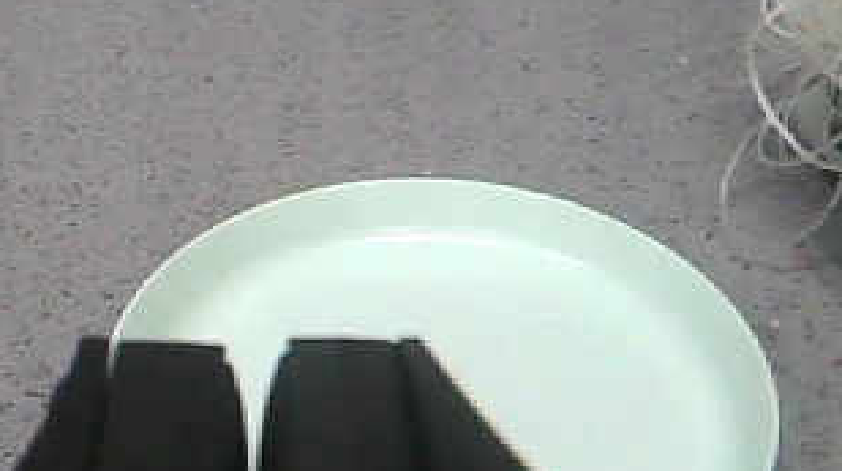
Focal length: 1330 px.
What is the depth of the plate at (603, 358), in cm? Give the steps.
Physical size ≈ 18.1 cm
Opposite edges: (169, 257), (774, 440)
Size in pixels = √((774 - 169)² + (440 - 257)²) = 632 px
Depth = focal length × physical size / size in pixels = 1330 × 18.1 / 632 = 38.1 cm
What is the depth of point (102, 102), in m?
0.553
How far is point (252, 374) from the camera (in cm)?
39.7
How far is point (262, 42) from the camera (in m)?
0.591
